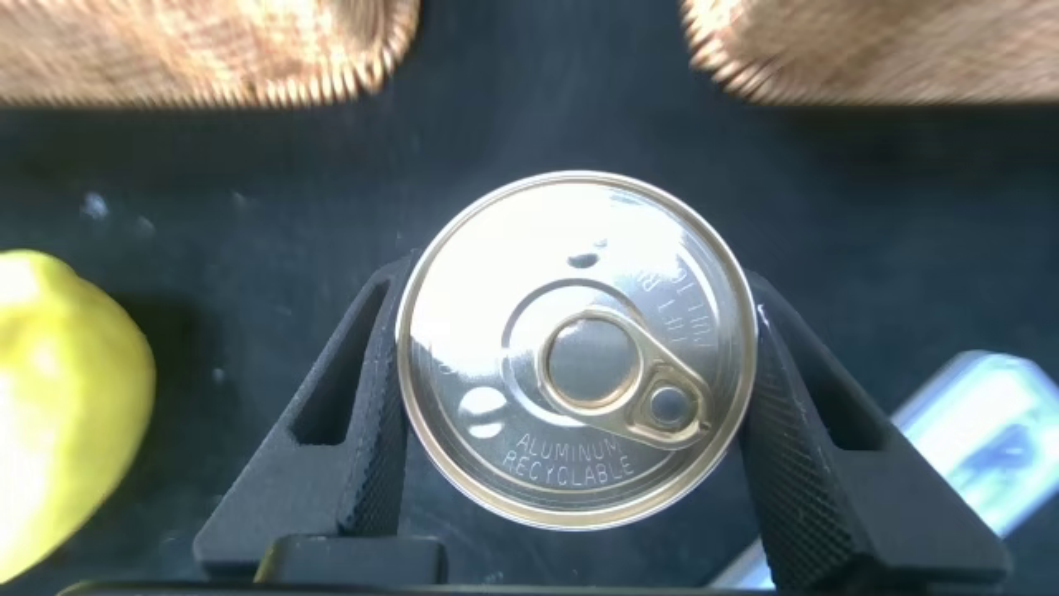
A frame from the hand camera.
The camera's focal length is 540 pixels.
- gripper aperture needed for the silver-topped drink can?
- 7.0 cm.
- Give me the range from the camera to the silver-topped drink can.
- 10.3 cm.
